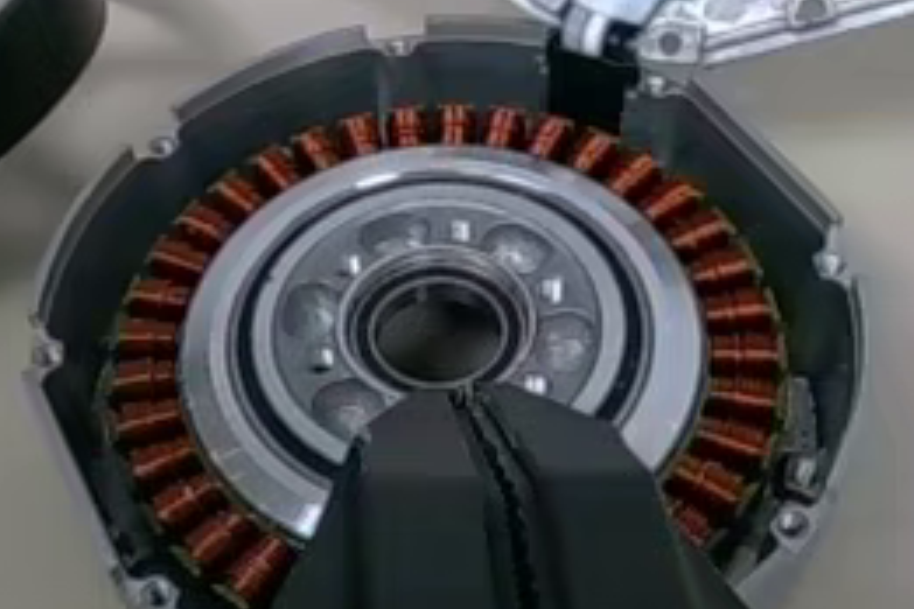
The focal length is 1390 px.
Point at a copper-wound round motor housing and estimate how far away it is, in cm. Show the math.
Position in the image: (365, 225)
Endpoints: (37, 389), (852, 279)
Size in the image = √((852 - 37)² + (389 - 279)²) = 822 px
True size ≈ 9.0 cm
Depth = focal length × true size / size in the image = 1390 × 9.0 / 822 = 15.2 cm
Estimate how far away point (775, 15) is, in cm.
16.7
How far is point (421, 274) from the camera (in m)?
0.16
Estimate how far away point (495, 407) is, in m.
0.09
